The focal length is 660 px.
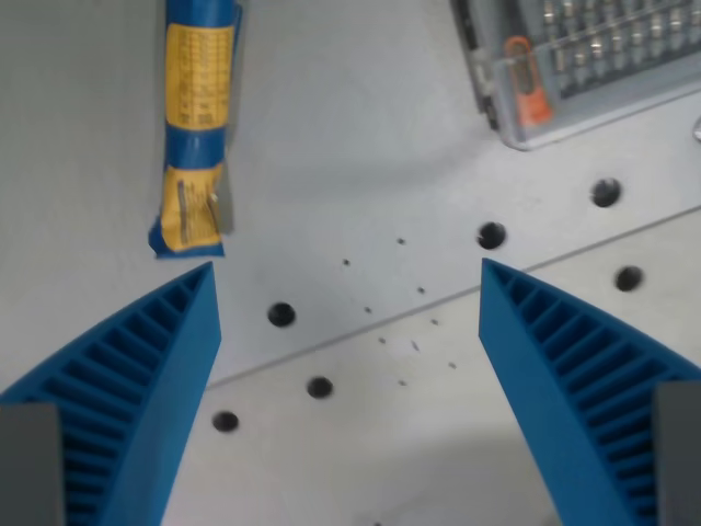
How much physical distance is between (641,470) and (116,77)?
1.112 ft

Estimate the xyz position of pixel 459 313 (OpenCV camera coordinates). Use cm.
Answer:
(6.9, 2.9, 43.0)

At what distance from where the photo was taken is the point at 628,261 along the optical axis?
1.371 feet

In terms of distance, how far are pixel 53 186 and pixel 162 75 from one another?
0.09 m

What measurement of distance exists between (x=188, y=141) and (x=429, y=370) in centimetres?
21.9

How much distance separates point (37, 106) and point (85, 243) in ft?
0.27

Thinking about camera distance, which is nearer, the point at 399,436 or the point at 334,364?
the point at 334,364

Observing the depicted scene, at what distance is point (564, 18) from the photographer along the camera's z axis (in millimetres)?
338

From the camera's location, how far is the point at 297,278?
0.41 metres

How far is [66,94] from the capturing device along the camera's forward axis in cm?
36.2

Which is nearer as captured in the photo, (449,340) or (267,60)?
(267,60)

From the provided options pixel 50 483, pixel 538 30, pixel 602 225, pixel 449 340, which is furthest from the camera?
pixel 449 340

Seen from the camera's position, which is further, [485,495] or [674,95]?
[485,495]

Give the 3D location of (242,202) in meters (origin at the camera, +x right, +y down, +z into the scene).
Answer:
(-0.066, -0.040, 0.392)

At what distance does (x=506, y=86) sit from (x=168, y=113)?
0.18 m

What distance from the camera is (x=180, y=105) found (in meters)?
0.34

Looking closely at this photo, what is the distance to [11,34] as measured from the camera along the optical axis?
0.35m

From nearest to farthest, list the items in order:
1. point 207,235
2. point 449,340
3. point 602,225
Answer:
point 207,235, point 602,225, point 449,340

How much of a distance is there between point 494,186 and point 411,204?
0.05 m

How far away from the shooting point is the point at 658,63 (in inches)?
13.78

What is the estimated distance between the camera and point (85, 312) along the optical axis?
42.0 centimetres

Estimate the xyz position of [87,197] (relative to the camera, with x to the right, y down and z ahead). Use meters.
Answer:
(-0.155, -0.042, 0.387)

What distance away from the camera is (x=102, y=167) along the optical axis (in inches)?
14.95
